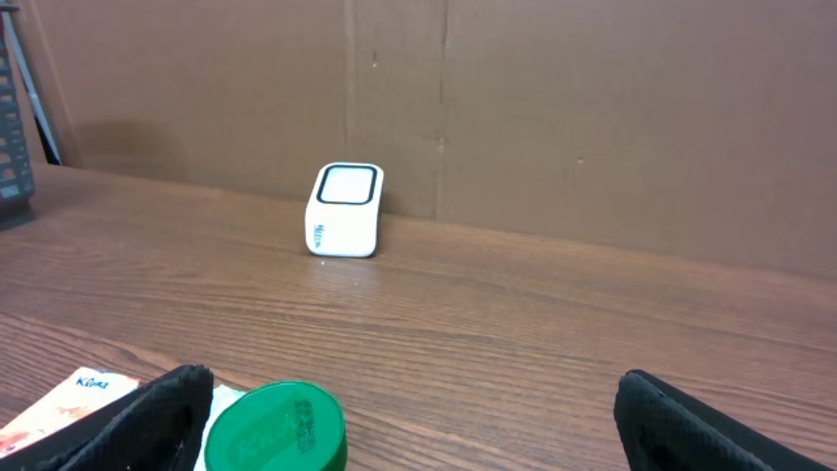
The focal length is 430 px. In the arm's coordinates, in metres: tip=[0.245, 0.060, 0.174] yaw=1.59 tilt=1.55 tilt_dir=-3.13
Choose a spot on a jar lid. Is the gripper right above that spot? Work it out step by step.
Jar lid: pixel (280, 431)
Spot straight below the gripper: below the image
Error right in the image ≈ -0.063 m
Error up in the image ≈ 0.074 m
Image right, in the arm's axes = (cos(yaw), sin(yaw)) = (cos(1.59), sin(1.59)) = (-0.019, 1.000)
Image up, in the arm's axes = (-sin(yaw), cos(yaw)) = (-1.000, -0.019)
Move = error right · image right + error up · image up = -0.063 · (-0.019, 1.000) + 0.074 · (-1.000, -0.019) = (-0.073, -0.064) m
New position = tip + move = (0.245, 0.060) + (-0.073, -0.064) = (0.172, -0.004) m
Distance to move = √((-0.073)² + (-0.064)²) = 0.097 m
Lined up (within 0.02 m)? 0.097 ≥ 0.02, so no
